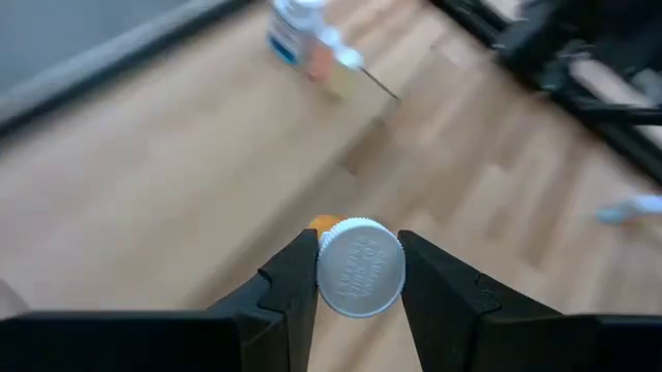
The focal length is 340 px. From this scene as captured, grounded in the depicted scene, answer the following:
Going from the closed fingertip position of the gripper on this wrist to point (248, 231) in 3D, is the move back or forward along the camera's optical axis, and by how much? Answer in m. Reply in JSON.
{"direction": "forward", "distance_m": 0.224}

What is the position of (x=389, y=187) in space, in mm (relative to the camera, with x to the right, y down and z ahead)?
(73, -1, 433)

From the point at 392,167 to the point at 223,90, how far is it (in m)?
0.231

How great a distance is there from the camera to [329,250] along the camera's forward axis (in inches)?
3.57

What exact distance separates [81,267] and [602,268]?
24.82 inches

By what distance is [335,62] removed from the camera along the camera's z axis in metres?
0.360

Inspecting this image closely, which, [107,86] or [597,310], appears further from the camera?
[597,310]

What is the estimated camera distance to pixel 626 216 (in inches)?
19.85

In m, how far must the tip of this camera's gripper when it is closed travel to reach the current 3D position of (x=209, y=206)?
0.260

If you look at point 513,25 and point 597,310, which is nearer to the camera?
point 597,310

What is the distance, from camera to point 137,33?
397 mm

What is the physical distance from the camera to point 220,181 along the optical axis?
1.128ft

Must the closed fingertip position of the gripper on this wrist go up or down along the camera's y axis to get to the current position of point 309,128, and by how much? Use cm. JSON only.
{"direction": "up", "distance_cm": 8.9}

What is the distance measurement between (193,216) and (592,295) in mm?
516

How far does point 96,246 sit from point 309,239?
292mm

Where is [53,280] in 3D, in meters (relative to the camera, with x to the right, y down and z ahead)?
(-0.238, 0.078, 0.281)

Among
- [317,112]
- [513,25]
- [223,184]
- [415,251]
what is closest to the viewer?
[415,251]

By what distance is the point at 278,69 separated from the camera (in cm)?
41.3

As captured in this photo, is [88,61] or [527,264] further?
[527,264]

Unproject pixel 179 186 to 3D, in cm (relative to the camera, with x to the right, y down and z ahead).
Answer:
(-15.4, -0.2, 33.3)

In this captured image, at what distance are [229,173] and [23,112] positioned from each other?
0.216 metres

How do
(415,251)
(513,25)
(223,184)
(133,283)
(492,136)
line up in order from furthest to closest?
(513,25) → (492,136) → (223,184) → (133,283) → (415,251)

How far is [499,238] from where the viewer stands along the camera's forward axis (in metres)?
0.446

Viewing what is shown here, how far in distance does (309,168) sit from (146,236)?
0.568ft

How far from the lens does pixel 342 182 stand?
0.419 meters

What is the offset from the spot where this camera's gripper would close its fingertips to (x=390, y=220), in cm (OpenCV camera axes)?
(6.1, 2.1, 30.6)

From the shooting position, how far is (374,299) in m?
0.092
